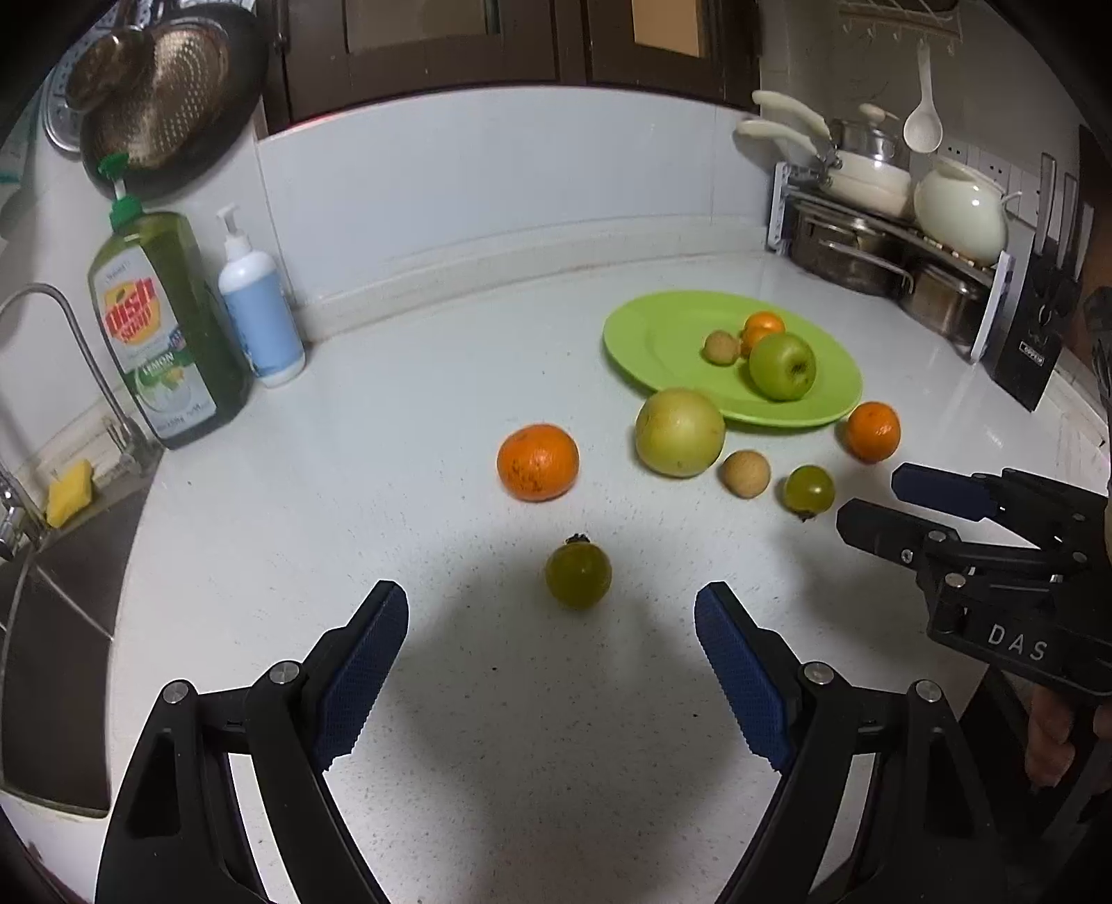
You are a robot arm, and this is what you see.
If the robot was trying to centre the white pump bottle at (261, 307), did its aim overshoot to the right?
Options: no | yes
yes
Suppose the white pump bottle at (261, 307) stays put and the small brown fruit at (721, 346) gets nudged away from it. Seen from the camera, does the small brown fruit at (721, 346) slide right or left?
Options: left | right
right
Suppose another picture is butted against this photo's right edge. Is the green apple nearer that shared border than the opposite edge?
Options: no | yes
yes
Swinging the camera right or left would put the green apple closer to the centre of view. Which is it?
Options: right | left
right
